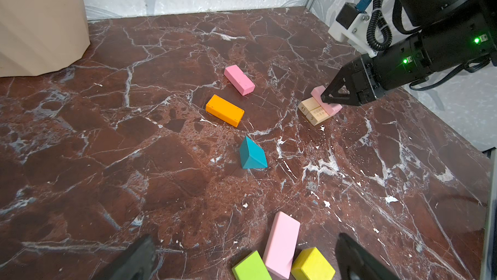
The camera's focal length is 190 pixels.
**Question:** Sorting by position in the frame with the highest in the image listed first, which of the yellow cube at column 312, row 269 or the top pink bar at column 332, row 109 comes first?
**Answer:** the top pink bar

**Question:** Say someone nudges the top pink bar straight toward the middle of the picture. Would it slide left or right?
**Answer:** left

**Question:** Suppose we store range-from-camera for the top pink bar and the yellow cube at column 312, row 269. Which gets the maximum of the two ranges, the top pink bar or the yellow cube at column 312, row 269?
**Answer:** the top pink bar

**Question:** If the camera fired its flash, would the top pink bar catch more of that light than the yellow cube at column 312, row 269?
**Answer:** no

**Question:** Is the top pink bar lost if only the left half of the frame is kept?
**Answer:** yes

